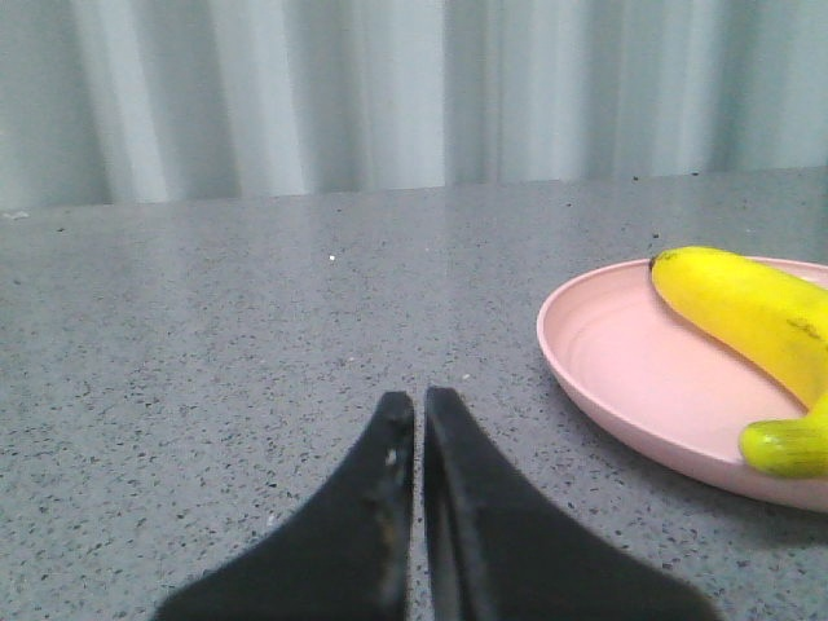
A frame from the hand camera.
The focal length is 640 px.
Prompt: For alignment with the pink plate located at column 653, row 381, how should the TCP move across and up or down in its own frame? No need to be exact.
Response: Right 11 cm / down 8 cm

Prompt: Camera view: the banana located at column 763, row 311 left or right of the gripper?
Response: Right

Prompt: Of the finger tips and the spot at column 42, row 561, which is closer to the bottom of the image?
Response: The spot at column 42, row 561

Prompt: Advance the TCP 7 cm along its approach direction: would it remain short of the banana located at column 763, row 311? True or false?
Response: True

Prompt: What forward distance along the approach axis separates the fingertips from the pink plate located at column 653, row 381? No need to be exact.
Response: Approximately 17 cm

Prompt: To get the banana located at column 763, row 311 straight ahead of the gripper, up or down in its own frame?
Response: Down

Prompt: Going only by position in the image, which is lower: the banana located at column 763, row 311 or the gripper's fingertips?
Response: The gripper's fingertips

